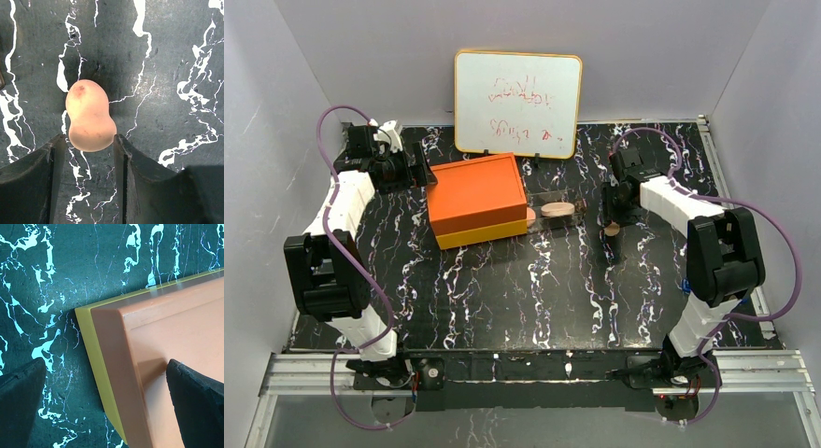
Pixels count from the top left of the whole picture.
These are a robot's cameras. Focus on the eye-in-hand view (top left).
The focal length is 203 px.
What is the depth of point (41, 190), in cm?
8.6
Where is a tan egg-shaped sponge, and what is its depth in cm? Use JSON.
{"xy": [89, 114], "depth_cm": 14.9}
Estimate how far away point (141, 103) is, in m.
0.173
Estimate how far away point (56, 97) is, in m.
0.174
